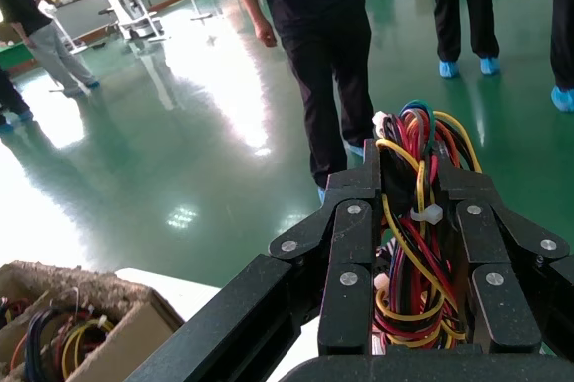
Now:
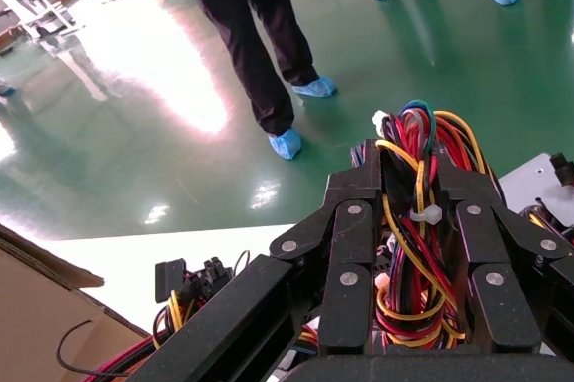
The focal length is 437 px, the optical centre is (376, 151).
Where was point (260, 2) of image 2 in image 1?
[340, 68]
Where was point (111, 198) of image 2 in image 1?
[163, 209]
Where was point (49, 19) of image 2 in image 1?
[142, 25]
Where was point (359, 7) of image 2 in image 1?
[423, 75]
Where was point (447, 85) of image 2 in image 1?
[495, 177]
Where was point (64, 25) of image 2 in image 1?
[153, 33]
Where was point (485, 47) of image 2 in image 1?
[538, 148]
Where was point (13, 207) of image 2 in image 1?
[76, 196]
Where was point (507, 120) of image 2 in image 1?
[547, 226]
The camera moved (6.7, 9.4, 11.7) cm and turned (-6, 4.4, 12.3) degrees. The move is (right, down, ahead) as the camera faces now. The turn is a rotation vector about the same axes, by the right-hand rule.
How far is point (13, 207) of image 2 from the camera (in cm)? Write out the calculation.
Same point in image 1: (76, 196)
Lens distortion: small
Corrected for the turn = (76, 196) rotated by (6, -4.4, -12.3) degrees = (41, 221)
Disparity in x = 41 - 13 = 28 px
Pixels from centre = 41 - 376 = -335 px
Depth = (focal length * move right - pixels from centre * move ahead) / disparity = (437 * 6.7 - (-335) * 11.7) / 28 = (2927.9 - (-3919.5)) / 28 = 6847.4 / 28 = 244.5 cm
